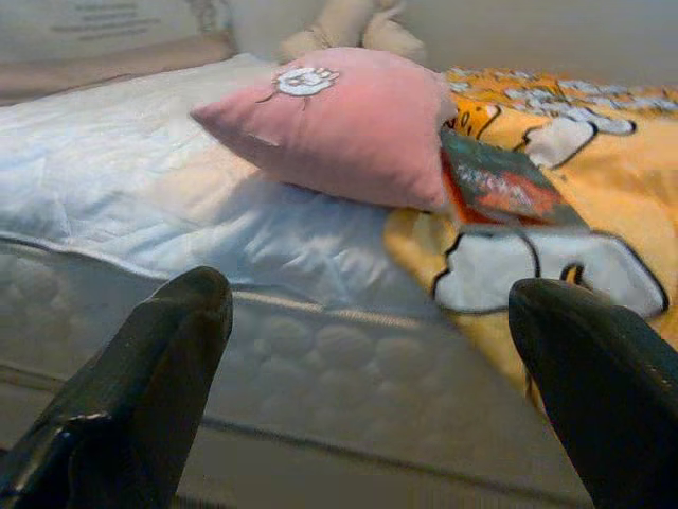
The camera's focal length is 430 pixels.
1. From the camera, how far is the spot at pixel <23, 108> in inches?
31.0
2. I'd like the distance from the camera to the spot at pixel <158, 373>. (Unit: inches)
2.5
3. Along the viewing direction, how far away is the spot at pixel <655, 218> in inches?
17.7
4. Which is at a greater distance from the camera, the spot at pixel <646, 95> or the spot at pixel <502, 180>?
spot at pixel <646, 95>
5. What's the camera depth reading for the spot at pixel <394, 275> in inches?
17.7
6. What is the Euclidean distance between the spot at pixel <646, 95> and the spot at pixel <23, 108> in inches?
58.4
7. At what distance from the camera does the spot at pixel <645, 261> appear in inches?
16.2
